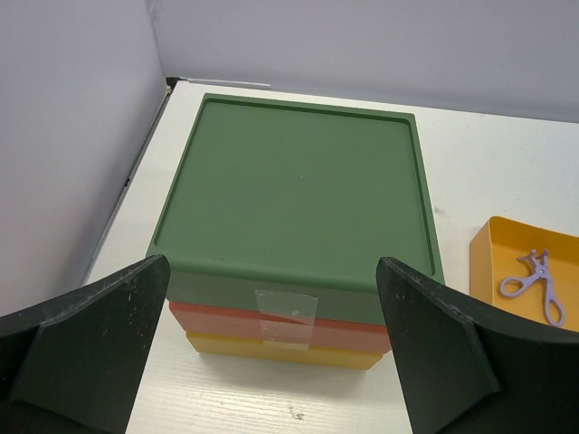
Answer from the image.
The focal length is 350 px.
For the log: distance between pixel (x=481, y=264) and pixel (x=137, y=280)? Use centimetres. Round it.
Looks like 45 cm.
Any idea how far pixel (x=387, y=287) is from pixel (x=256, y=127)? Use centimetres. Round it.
Around 21 cm, point to point.
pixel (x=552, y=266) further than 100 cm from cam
nope
